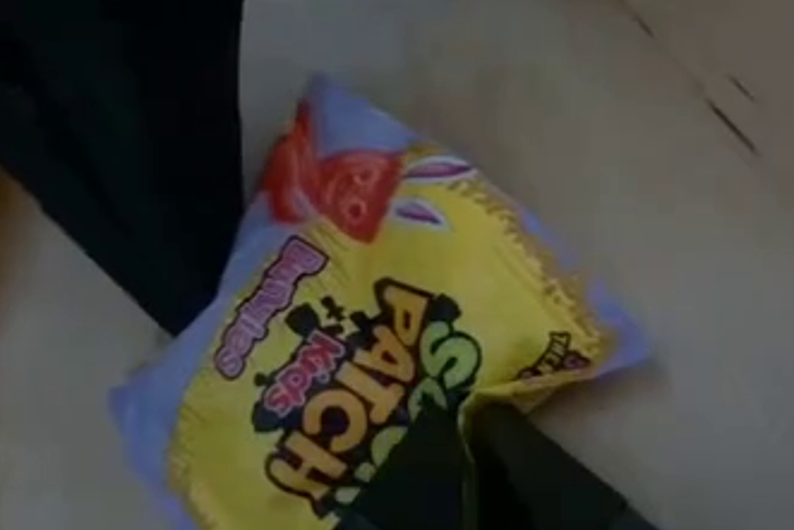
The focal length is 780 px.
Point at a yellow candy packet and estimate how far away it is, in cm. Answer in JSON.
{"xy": [404, 303], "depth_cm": 11.4}
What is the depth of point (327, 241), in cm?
12.3
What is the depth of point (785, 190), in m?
0.100
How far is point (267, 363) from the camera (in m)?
0.120
